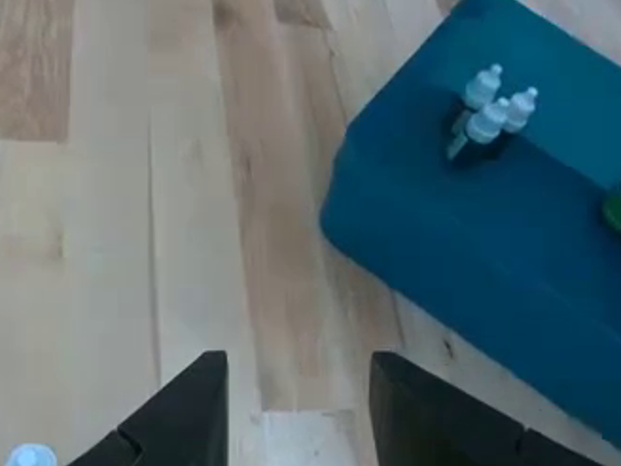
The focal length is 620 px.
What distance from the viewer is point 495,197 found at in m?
0.387

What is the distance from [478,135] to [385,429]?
0.985 feet

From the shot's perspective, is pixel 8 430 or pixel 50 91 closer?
pixel 8 430

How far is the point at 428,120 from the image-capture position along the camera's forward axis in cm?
40.8

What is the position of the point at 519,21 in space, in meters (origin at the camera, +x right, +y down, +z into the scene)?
(0.123, -0.125, 0.391)

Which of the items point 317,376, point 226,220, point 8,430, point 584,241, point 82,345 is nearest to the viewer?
point 8,430

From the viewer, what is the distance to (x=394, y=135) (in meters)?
0.390

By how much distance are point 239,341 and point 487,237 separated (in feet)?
0.540

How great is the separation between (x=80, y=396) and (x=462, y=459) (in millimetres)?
212

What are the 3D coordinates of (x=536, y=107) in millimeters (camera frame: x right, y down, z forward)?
(142, -79, 416)

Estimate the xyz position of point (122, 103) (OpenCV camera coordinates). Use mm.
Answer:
(-105, -72, 339)

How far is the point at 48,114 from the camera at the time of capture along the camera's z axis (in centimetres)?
31.9

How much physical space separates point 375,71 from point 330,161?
9.3 cm

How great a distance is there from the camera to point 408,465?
87 millimetres

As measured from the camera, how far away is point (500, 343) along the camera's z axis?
0.307 m

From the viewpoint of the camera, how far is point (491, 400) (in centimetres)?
31.0

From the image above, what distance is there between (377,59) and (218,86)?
11.9 cm

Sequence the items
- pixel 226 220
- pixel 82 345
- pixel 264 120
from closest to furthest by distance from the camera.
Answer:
pixel 82 345, pixel 226 220, pixel 264 120

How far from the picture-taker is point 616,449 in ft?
1.035

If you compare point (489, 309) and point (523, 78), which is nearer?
point (489, 309)

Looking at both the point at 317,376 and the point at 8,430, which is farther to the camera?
the point at 317,376

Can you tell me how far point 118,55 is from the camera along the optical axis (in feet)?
1.173

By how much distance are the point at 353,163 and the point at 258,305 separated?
81 millimetres
